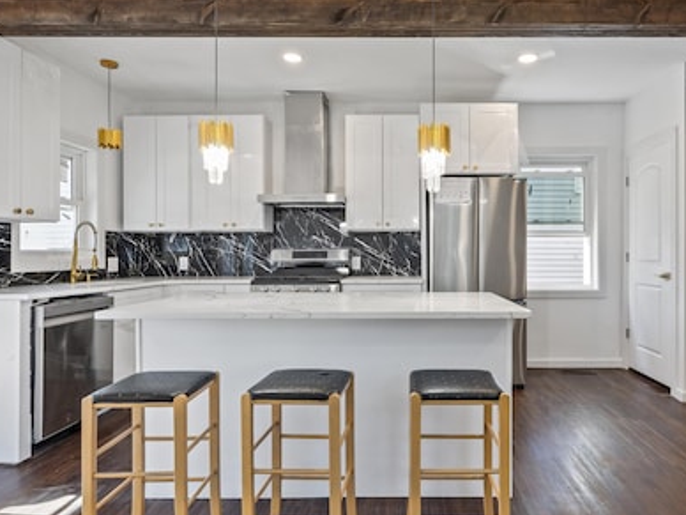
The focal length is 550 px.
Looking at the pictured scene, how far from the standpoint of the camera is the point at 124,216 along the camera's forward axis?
5.25 meters

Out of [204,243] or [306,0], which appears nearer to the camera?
[306,0]

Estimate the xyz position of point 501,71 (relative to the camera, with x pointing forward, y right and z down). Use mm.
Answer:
(4156, 1249, -1456)

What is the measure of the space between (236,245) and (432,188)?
9.99 feet

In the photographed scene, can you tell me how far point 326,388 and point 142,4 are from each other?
7.76ft

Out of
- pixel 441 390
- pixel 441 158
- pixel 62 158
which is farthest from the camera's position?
pixel 62 158

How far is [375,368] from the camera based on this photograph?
2.62 meters

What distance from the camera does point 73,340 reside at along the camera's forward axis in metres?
3.67

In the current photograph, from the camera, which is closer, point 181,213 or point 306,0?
point 306,0

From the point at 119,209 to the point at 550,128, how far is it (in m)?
4.05

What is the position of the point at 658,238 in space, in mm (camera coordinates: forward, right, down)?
(4248, 2647, -163)

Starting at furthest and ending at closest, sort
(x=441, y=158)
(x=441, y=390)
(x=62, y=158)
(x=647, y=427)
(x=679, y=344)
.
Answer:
(x=62, y=158), (x=679, y=344), (x=647, y=427), (x=441, y=158), (x=441, y=390)

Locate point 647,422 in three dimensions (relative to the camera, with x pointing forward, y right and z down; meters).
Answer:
(3.43, 2.06, 1.11)

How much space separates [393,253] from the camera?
17.1 feet

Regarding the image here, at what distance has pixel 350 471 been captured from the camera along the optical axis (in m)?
2.25

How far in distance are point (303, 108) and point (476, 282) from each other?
217 cm

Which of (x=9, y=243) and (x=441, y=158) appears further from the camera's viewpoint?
(x=9, y=243)

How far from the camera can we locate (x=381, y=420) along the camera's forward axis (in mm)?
2614

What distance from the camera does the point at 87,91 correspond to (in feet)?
15.9

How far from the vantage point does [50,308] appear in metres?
3.48

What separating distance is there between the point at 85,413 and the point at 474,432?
62.4 inches

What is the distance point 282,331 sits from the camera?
269 cm

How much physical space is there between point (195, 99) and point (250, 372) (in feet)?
11.5
